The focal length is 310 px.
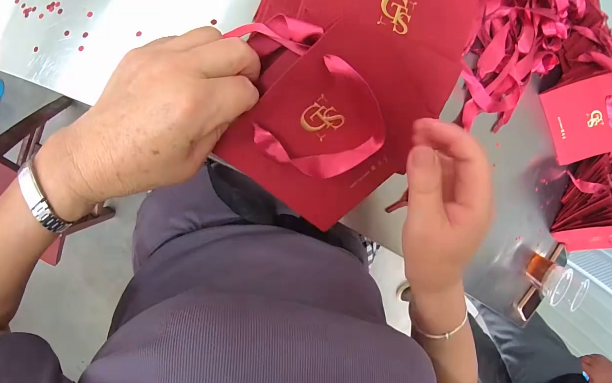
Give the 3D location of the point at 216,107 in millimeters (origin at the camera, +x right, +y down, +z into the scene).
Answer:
(-44, -44, 147)

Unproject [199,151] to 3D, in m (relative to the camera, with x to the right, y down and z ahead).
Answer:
(-0.062, -0.025, 0.173)

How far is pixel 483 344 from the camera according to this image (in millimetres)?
999

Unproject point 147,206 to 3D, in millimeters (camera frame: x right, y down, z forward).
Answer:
(-189, 13, 330)

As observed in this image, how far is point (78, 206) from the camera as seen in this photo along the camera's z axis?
0.14 meters

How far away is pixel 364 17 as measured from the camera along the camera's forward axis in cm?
19.7

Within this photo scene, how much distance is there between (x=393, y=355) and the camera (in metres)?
0.19

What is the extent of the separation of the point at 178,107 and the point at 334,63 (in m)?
0.10

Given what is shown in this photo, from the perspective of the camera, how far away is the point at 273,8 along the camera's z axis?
188mm

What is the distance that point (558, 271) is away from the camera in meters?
0.37

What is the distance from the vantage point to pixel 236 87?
0.15 m

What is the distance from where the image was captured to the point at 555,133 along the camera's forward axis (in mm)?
347

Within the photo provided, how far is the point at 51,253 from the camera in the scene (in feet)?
1.45
